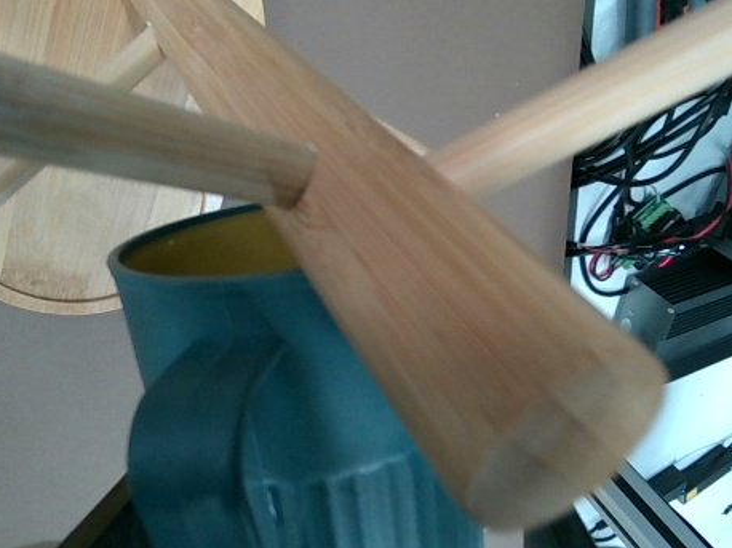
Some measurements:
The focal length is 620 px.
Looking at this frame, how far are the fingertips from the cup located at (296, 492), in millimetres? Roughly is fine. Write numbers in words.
Sixty-two millimetres.

